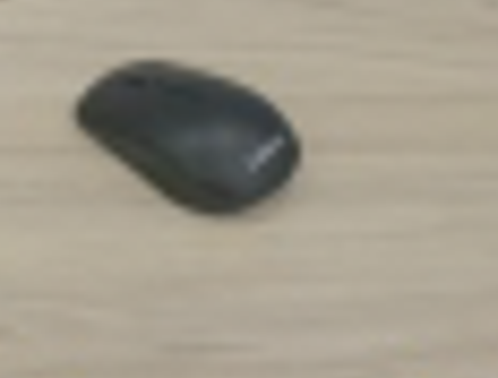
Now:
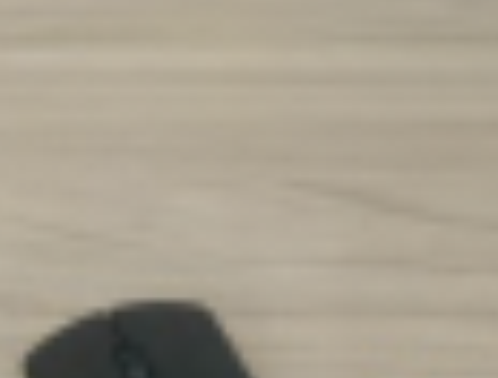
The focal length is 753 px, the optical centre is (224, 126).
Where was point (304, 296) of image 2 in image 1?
[278, 44]
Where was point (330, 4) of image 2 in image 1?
out of view
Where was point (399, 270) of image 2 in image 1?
[334, 35]
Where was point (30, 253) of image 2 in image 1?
[119, 24]
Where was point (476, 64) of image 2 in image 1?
out of view
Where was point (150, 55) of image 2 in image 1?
out of view
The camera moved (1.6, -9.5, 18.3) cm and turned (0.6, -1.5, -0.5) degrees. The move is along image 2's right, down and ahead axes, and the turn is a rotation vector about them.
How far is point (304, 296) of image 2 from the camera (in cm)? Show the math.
In image 1: (278, 44)
Lens distortion: small
Without the rotation = (278, 44) rotated by (-0.6, 1.5, 0.5) degrees = (298, 52)
Shift in y = 52 − 296 = -244 px
Pixels from centre = 52 − 126 = -74 px
Depth = (focal length × move down − pixels from centre × move ahead) ÷ shift = (753 × (-9.5) − (-74) × 18.3) ÷ (-244) = (-7153.5 − (-1354.2)) ÷ (-244) = -5799.3 ÷ (-244) = 23.8 cm
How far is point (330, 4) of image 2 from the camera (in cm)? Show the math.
In image 1: out of view, so can't triangulate
Estimated depth ≈ 35.6 cm
